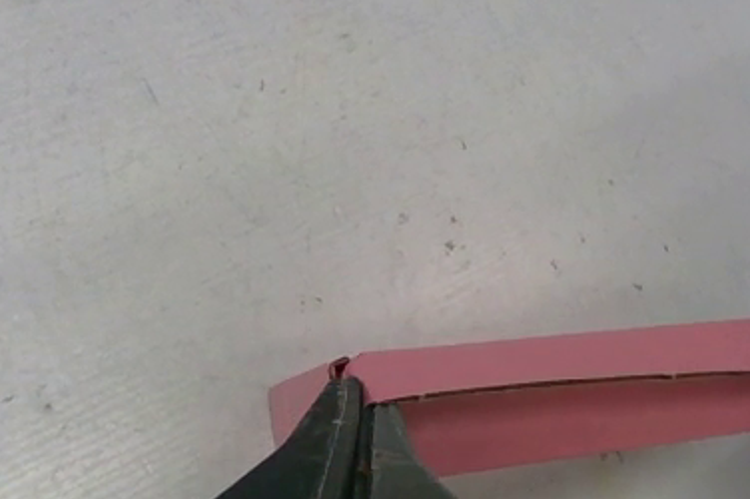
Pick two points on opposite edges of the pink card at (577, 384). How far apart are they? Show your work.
Real span ≈ 2.6 cm
Endpoints: (573, 336), (584, 453)
Span in the image = √((584 - 573)² + (453 - 336)²) = 118 px
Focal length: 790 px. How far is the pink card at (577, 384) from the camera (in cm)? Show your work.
Depth = focal length × real span / span in the image = 790 × 2.6 / 118 = 17.4 cm
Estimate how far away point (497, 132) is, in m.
0.279
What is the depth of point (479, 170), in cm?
27.2
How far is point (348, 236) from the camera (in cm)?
25.2
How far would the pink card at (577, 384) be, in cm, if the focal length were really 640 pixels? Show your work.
Depth = focal length × real span / span in the image = 640 × 2.6 / 118 = 14.1 cm
